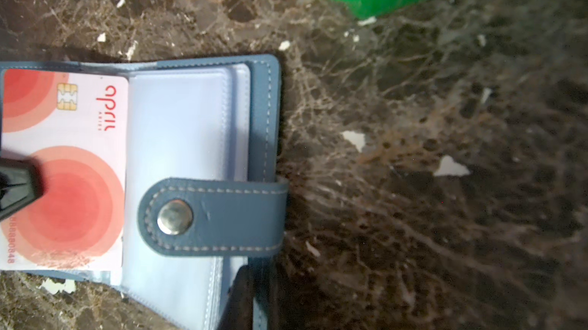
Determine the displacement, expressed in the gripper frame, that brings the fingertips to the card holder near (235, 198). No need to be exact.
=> Head 1 centimetre to the left, 4 centimetres up and 0 centimetres back.
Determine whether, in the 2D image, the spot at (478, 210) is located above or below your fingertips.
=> In the 2D image, the spot at (478, 210) is above the fingertips.
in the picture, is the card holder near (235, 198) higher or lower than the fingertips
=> The card holder near (235, 198) is higher in the picture.
